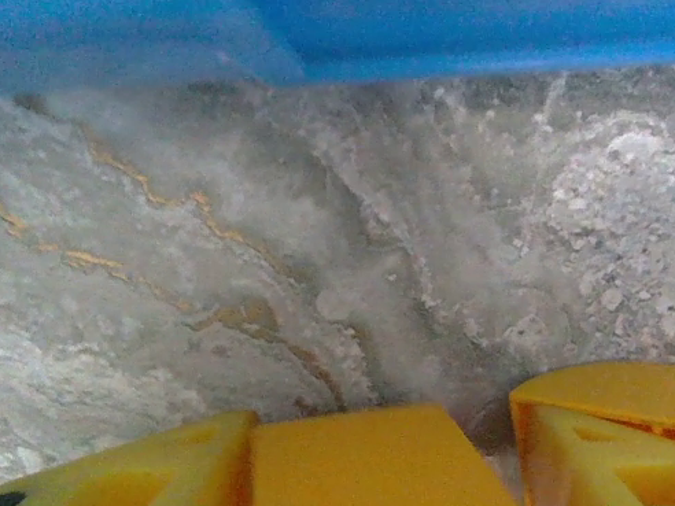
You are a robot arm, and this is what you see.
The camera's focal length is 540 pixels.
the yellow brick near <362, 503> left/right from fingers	4 millimeters left
